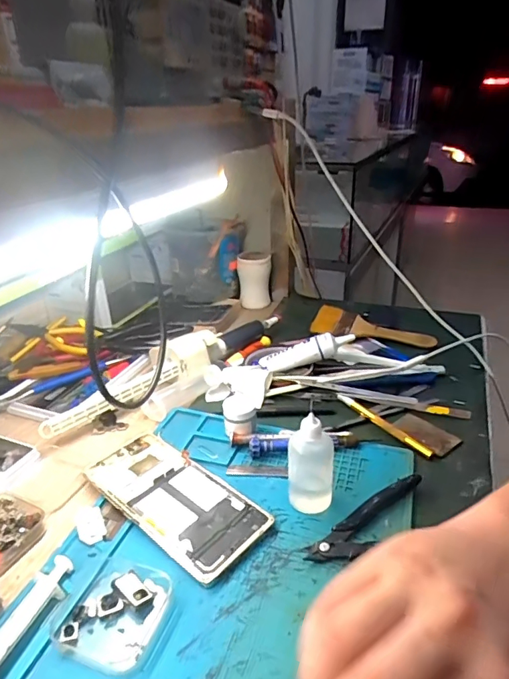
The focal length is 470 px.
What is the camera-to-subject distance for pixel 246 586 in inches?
12.81

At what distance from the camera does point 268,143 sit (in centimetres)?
62.5

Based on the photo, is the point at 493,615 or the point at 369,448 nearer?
the point at 493,615

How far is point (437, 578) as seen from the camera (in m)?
0.201

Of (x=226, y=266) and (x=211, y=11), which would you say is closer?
(x=211, y=11)

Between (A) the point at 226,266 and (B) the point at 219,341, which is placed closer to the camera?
(B) the point at 219,341

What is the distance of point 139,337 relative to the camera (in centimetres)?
63.3

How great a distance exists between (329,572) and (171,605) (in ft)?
0.362

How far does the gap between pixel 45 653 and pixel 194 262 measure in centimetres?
56.7

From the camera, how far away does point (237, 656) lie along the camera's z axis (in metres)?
0.284

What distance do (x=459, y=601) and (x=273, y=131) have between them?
1.801 feet

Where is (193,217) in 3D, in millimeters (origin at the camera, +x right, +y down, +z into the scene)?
(-104, -210, 812)

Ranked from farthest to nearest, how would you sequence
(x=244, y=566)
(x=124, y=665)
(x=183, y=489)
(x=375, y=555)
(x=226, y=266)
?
(x=226, y=266) > (x=183, y=489) > (x=244, y=566) > (x=124, y=665) > (x=375, y=555)

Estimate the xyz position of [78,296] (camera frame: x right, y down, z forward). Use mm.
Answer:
(-247, -60, 666)

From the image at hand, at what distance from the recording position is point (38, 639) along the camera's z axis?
0.949 ft

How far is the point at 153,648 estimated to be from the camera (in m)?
0.289

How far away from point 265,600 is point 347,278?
3.938ft

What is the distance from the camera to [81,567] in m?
0.340

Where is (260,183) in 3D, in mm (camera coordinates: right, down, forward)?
(8, -230, 696)

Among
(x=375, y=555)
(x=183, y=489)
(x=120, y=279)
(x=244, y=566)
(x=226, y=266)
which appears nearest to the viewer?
(x=375, y=555)

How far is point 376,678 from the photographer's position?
182 mm

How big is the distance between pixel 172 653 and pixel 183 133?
416mm

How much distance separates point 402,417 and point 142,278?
1.879 feet
